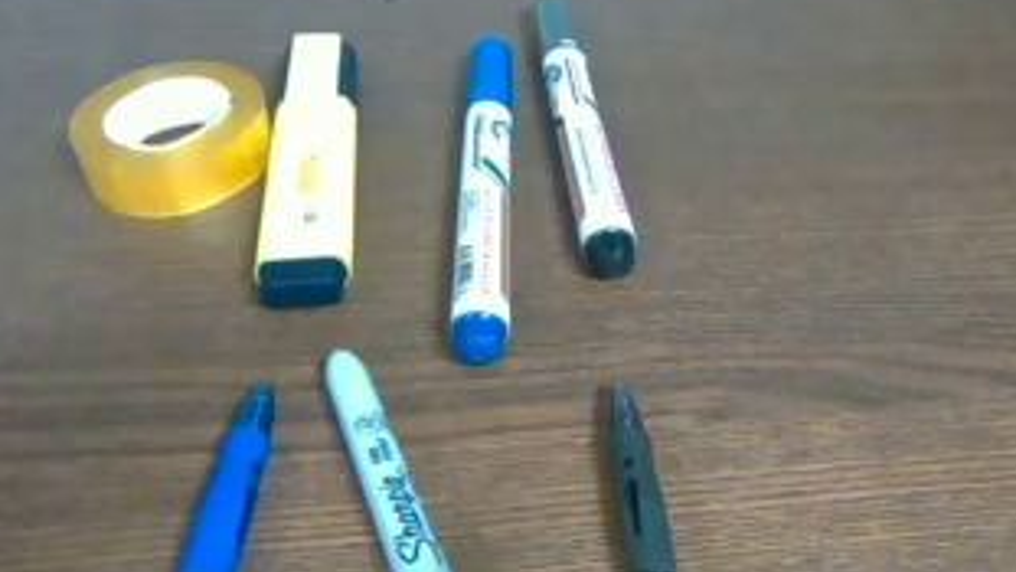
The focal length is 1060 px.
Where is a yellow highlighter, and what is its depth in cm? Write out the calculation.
Pixel: (308, 184)
Opposite edges: (269, 168), (354, 171)
Size in pixels = sqrt((354 - 269)^2 + (171 - 168)^2) = 85 px
Actual size: about 2.5 cm
Distance from the camera = focal length * actual size / size in pixels = 1060 * 2.5 / 85 = 31.2 cm
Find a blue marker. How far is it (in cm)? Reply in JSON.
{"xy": [223, 524], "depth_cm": 24.0}
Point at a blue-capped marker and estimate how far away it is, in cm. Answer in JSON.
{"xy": [485, 165], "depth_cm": 32.4}
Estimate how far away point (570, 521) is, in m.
0.257
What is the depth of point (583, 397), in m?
0.284
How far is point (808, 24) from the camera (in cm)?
42.3
